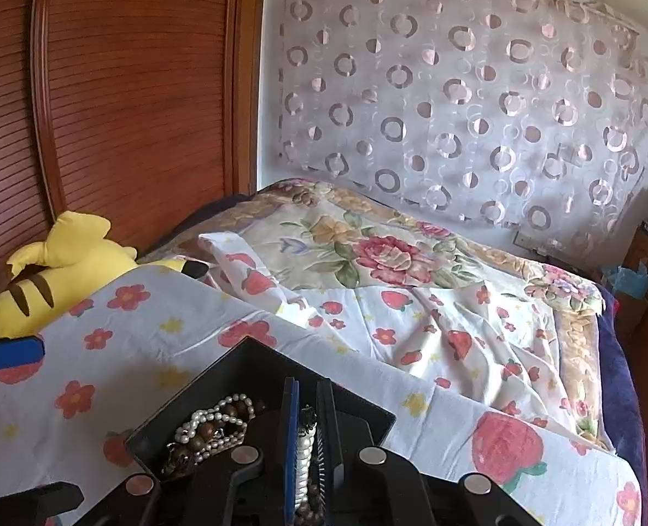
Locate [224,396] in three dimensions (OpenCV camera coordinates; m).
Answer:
(-0.077, 0.103, 0.238)

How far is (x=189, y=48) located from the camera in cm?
85.2

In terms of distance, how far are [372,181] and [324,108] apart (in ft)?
1.793

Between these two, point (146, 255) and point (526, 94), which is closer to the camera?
point (146, 255)

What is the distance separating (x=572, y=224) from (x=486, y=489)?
6.746 feet

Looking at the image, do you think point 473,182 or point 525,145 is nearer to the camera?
point 525,145

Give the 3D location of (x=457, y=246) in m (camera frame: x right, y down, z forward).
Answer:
(0.483, -0.070, 1.153)

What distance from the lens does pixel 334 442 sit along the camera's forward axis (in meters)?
0.082

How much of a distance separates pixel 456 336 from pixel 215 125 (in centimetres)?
103.0

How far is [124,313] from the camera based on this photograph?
1.108ft

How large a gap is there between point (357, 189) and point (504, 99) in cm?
107.0

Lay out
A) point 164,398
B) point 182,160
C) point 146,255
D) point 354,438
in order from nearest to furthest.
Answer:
1. point 354,438
2. point 164,398
3. point 146,255
4. point 182,160

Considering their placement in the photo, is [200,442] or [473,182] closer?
[200,442]

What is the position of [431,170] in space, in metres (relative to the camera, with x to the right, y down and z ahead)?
(0.617, -0.545, 1.837)

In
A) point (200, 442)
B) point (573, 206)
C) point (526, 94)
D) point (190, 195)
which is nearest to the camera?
point (200, 442)

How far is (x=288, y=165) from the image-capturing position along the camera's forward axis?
2202mm

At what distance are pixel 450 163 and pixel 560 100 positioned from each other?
0.774 meters

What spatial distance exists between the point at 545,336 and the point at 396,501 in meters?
0.924

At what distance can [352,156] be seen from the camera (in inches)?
78.84

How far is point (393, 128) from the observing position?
5.947 feet

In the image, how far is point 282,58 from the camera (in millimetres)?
1856

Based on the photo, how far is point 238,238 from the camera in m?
0.938

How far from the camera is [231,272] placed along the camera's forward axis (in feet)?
2.393
